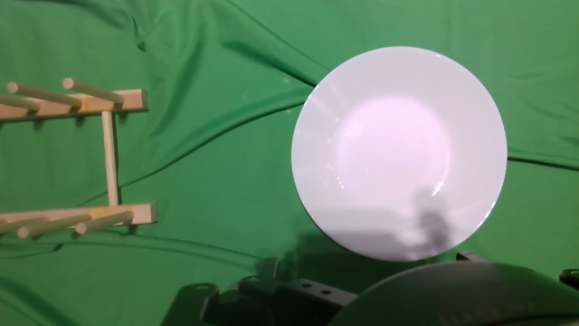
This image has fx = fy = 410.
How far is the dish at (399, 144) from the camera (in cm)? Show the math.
True size ≈ 20.6 cm
Edges: (291, 153), (506, 153)
Apparent size = 506 − 291 = 215 px
Distance from the camera = focal length × true size ÷ apparent size = 410 × 20.6 ÷ 215 = 39.3 cm
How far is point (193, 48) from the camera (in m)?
0.41
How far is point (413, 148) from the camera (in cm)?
41.8
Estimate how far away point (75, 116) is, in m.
0.42
